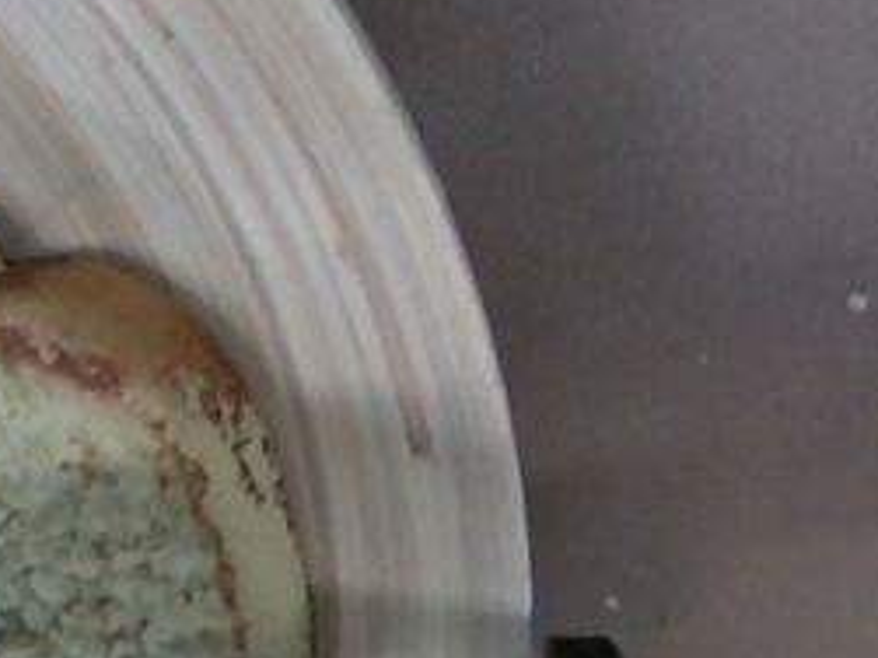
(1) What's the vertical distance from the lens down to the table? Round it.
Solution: The camera is at 7 inches.
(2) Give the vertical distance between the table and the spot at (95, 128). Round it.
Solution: Its height is 1 inch.
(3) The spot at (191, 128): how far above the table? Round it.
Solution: Its height is 1 inch.
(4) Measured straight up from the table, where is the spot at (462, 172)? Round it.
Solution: Its height is 0 inches.
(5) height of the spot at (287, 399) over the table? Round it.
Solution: Its height is 1 inch.
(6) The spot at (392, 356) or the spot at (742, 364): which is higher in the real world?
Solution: It's the spot at (392, 356).
